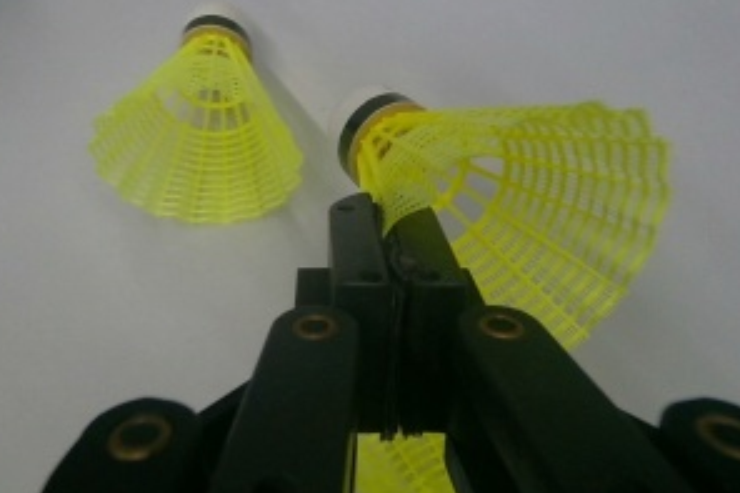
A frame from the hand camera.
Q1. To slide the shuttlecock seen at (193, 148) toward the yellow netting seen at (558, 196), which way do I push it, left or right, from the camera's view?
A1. right

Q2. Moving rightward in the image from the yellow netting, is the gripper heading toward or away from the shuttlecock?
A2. away from

